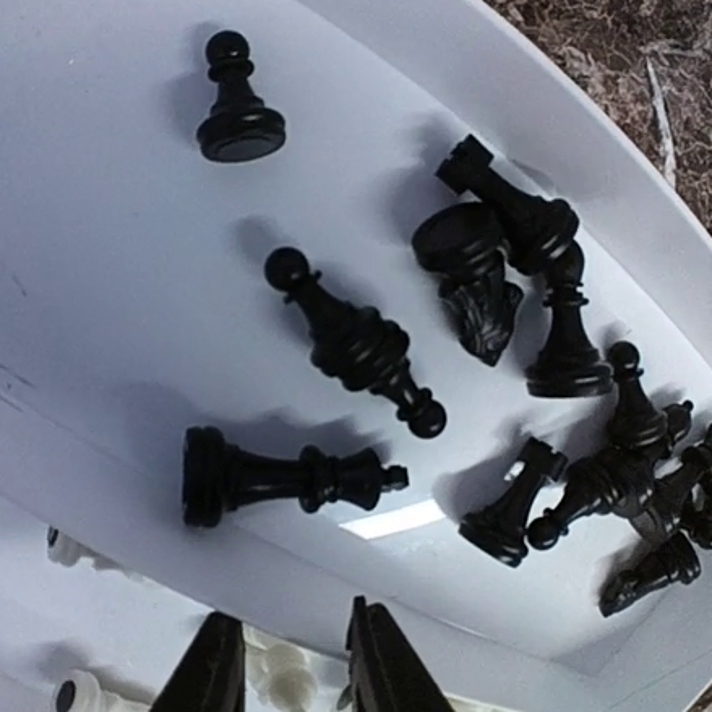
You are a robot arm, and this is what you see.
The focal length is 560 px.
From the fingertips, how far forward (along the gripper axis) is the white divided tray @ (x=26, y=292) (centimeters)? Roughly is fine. 3 centimeters
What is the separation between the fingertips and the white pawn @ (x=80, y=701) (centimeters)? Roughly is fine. 7 centimeters
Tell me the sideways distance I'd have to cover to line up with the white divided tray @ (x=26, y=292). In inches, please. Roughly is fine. left 2 inches
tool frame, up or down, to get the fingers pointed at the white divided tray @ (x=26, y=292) up
